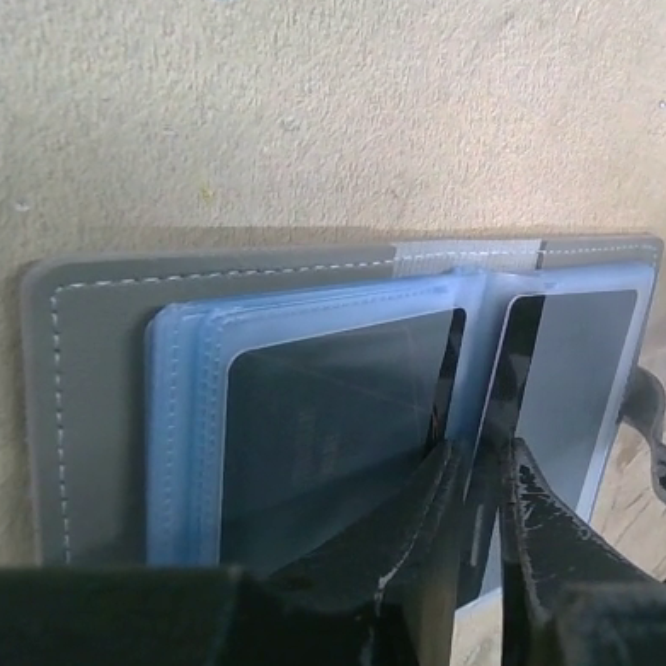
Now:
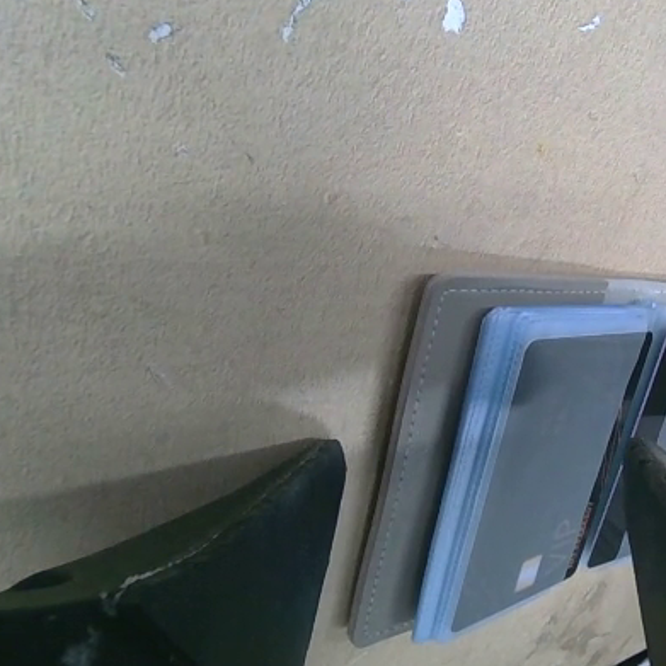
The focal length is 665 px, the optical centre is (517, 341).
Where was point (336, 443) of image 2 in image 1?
moved
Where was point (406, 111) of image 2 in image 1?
out of view
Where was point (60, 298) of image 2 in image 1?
out of view
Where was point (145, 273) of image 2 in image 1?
out of view
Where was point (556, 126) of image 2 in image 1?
[225, 155]
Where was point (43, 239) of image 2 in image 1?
out of view
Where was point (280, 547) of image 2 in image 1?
on the gripper
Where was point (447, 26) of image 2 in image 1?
out of view
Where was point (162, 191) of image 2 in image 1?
out of view
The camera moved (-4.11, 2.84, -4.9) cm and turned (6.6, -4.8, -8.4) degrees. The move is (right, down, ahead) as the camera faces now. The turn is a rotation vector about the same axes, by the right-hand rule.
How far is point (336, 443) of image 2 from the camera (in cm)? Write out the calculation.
In image 1: it moved, so can't triangulate
Depth by eye ≈ 14.2 cm
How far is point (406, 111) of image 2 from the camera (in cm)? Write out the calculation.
In image 1: out of view, so can't triangulate
Depth by eye ≈ 13.1 cm
